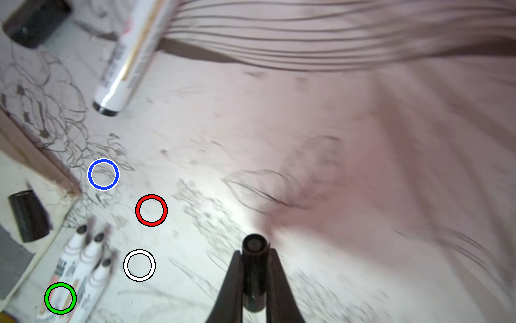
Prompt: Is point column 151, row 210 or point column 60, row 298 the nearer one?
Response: point column 151, row 210

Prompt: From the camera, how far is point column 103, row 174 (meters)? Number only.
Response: 0.12

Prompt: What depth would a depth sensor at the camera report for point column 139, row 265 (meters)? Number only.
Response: 0.14

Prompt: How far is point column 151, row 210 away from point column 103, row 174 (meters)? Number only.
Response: 0.04

